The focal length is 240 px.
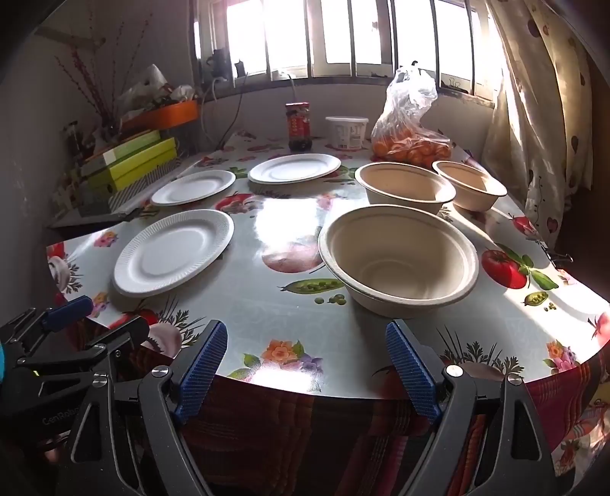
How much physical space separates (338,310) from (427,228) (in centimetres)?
11.7

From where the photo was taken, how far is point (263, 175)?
42.7cm

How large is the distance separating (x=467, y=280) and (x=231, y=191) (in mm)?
384

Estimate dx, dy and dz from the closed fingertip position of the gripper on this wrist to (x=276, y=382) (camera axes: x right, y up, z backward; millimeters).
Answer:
(-19, -43, -7)

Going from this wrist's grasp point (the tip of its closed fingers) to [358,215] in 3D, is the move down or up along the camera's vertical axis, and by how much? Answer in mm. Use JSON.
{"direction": "up", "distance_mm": 78}

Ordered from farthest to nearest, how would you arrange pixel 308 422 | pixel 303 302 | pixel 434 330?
pixel 303 302
pixel 434 330
pixel 308 422

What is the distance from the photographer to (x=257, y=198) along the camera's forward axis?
36.1 cm

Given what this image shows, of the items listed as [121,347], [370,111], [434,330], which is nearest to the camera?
[121,347]

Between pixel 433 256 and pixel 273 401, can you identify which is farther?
pixel 433 256

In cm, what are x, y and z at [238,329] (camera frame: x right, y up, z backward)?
(-5.2, -5.6, -17.6)

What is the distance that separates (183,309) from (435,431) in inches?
8.30

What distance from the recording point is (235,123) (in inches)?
28.53

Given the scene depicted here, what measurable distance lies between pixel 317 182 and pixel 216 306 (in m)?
0.288

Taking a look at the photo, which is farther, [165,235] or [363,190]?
[363,190]

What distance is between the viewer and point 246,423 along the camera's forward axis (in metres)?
0.133

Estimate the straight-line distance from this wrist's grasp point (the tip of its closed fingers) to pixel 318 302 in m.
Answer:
0.065

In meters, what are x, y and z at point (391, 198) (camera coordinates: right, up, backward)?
(0.091, 0.063, -0.228)

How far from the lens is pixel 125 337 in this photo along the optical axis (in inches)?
4.18

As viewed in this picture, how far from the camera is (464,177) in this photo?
1.080ft

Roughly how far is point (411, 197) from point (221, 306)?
29.0 centimetres

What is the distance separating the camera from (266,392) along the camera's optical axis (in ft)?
0.430

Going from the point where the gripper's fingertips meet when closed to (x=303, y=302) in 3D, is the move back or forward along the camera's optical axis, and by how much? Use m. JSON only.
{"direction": "forward", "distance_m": 0.065}

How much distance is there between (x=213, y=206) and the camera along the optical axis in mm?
358

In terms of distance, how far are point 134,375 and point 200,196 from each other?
29.3 centimetres

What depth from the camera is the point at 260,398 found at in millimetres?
131

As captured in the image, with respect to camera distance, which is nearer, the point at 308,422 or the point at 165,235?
the point at 308,422

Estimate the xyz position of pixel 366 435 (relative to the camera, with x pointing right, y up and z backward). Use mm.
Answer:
(41, -114, -117)
